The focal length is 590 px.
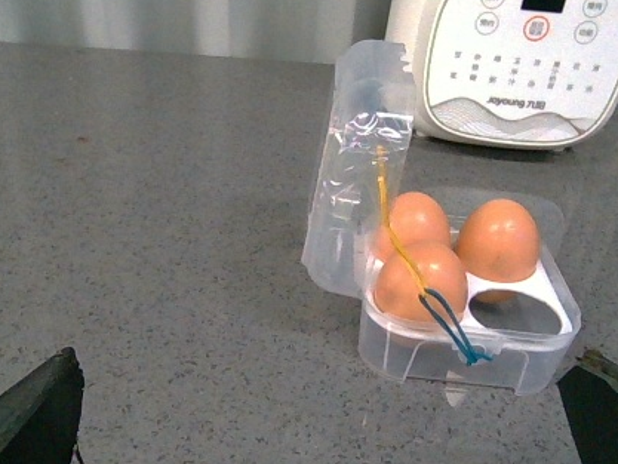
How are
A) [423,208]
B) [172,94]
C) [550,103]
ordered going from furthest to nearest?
[172,94] > [550,103] > [423,208]

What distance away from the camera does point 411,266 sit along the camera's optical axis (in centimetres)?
27.7

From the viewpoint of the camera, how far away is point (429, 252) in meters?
0.28

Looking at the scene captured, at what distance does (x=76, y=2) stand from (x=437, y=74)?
493 millimetres

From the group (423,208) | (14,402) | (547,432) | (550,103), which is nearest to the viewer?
(14,402)

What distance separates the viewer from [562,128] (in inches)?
20.15

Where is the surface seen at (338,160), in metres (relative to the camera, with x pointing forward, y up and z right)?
(0.253, 0.030, 0.012)

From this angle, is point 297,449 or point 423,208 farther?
point 423,208

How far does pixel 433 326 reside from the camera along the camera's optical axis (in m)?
0.28

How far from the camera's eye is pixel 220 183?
45.8 centimetres

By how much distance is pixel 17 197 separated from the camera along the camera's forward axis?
414 millimetres

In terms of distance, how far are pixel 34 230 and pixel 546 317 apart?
12.27 inches

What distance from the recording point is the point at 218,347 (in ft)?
0.98

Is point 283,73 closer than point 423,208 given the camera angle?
No

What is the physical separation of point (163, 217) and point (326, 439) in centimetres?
21.1

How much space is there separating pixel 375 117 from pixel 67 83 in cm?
50.9

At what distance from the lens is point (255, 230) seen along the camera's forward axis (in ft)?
1.32

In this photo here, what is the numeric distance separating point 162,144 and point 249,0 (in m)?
0.32

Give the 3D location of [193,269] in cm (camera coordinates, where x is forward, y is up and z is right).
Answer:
(35.7, -2.3, -7.1)

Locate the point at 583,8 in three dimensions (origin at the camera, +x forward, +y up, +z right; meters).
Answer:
(0.465, 0.170, 0.207)

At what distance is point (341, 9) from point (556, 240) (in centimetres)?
44.7

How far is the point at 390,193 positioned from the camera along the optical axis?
26.4 centimetres

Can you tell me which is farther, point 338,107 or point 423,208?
point 423,208
